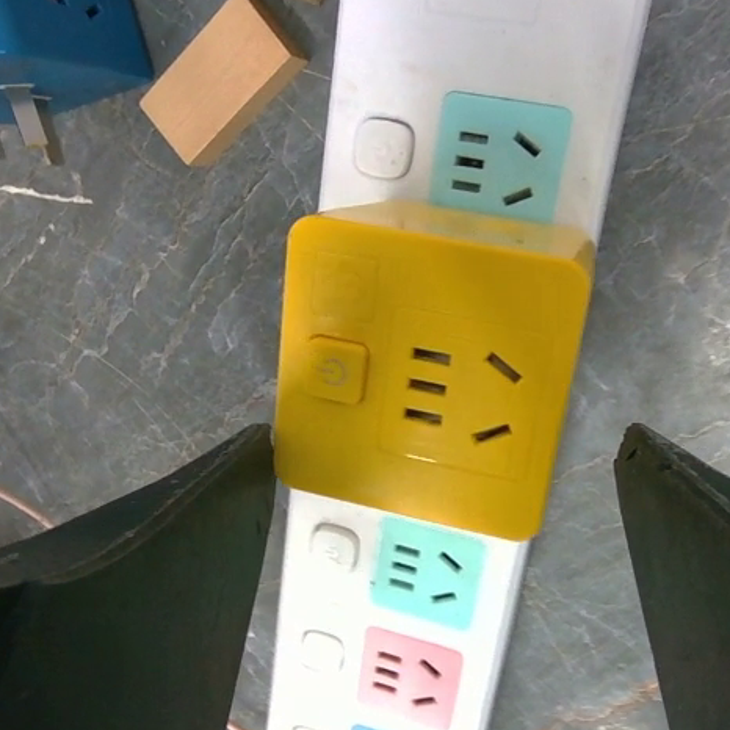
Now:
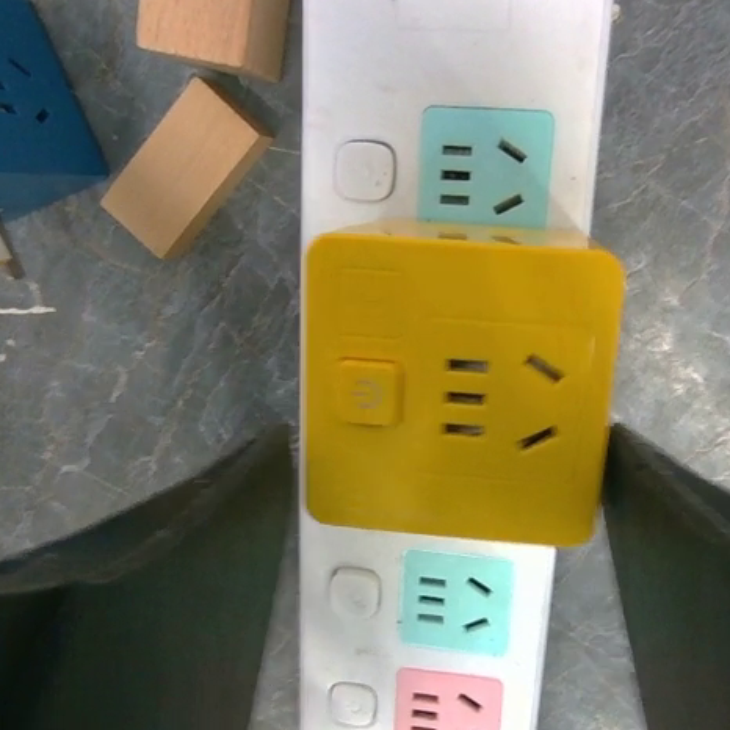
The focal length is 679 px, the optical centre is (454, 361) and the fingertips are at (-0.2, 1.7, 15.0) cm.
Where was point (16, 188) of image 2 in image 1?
[61, 78]
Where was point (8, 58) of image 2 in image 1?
out of view
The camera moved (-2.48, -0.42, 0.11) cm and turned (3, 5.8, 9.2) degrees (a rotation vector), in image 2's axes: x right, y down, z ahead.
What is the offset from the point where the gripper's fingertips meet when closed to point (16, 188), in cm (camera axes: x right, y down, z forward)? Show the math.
Same point in image 1: (61, 78)
Lens distortion: small
Corrected for the turn = (61, 78) rotated by (-3, -5.8, -9.2) degrees = (-69, 175)
Shift in x = -69 - 16 = -85 px
Pixels from centre = -69 - 454 = -523 px
Depth = (focal length * move right - pixels from centre * move ahead) / shift = (679 * (-2.48) - (-523) * 0.11) / (-85) = (-1683.92 - (-57.53)) / (-85) = -1626.39 / (-85) = 19.1 cm
Right of the camera = (x - centre x) * depth / focal length = (16 - 454) * 19.1 / 679 = -12.3 cm
Down from the camera = (y - centre y) * depth / focal length = (188 - 361) * 19.1 / 679 = -4.9 cm
Offset = (right, down, depth) - fingertips = (-12.3, -4.9, 19.1) - (-0.2, 1.7, 15.0) = (-12.1, -6.6, 4.1) cm
If I closed now, would that point be between the fingertips? no
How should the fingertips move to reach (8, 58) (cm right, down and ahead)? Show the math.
Same point in image 1: out of view, so can't triangulate
Depth by eye ~ 18.4 cm
Right of the camera = (x - centre x) * depth / focal length = (8 - 454) * 18.4 / 679 = -12.1 cm
Down from the camera = (y - centre y) * depth / focal length = (58 - 361) * 18.4 / 679 = -8.2 cm
Offset = (right, down, depth) - fingertips = (-12.1, -8.2, 18.4) - (-0.2, 1.7, 15.0) = (-11.9, -9.9, 3.4) cm
If I closed now, would that point be between the fingertips? no
